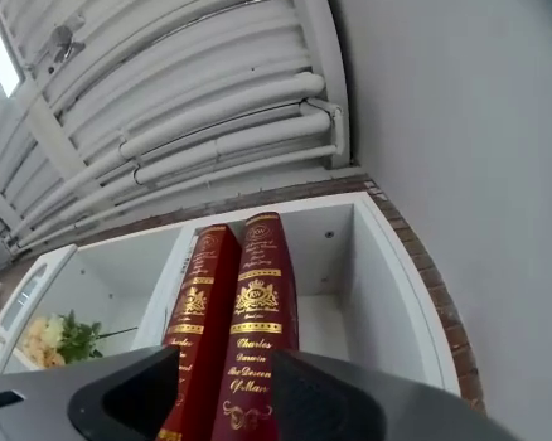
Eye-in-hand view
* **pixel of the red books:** (257, 339)
